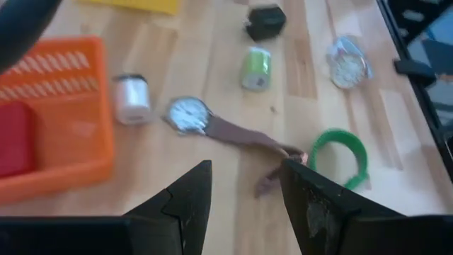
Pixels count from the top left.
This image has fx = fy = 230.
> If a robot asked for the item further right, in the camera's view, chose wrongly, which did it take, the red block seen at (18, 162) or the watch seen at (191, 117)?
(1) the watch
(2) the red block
2
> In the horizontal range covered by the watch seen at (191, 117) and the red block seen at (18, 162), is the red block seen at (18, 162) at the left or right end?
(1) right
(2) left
2
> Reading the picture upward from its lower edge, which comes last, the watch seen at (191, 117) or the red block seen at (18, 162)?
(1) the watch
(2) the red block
1
